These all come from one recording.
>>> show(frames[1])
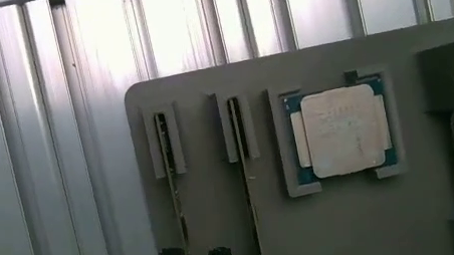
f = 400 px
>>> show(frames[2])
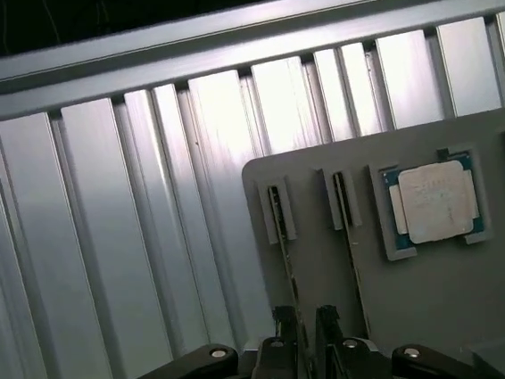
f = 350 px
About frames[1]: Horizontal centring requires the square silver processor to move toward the left.
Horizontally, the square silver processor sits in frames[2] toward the right.
